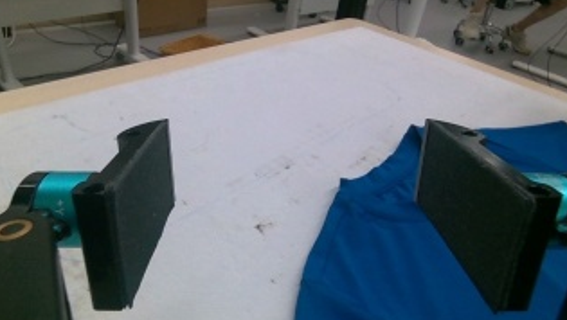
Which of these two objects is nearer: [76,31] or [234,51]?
[234,51]

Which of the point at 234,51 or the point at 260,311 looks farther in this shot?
the point at 234,51

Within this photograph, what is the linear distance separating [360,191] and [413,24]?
2340mm

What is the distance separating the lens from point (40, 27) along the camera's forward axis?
2.223m

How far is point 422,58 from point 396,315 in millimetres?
479

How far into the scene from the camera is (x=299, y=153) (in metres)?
0.355

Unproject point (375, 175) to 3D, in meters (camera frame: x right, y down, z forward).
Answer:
(0.077, 0.013, 0.338)

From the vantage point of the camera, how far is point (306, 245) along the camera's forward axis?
270mm

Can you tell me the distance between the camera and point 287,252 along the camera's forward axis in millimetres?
262

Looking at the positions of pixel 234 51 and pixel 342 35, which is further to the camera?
pixel 342 35

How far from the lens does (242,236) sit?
0.268 meters

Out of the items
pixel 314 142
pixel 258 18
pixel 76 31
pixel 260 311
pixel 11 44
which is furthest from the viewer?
pixel 258 18

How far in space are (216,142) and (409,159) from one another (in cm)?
17.6

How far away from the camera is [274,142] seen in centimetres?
36.4

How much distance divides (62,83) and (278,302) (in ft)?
1.078

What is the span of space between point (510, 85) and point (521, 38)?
281.5cm

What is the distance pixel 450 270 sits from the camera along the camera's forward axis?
269 millimetres

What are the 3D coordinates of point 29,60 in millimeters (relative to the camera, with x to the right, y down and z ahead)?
(-1285, -505, 1875)

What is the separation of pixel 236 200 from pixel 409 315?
13.8cm

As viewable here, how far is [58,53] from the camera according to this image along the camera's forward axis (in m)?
1.983

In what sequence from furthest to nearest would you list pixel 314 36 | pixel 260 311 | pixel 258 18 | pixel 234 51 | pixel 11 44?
1. pixel 258 18
2. pixel 11 44
3. pixel 314 36
4. pixel 234 51
5. pixel 260 311

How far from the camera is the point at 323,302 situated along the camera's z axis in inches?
8.96

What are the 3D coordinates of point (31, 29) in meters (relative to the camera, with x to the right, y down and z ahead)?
(-1.487, -0.769, 2.177)
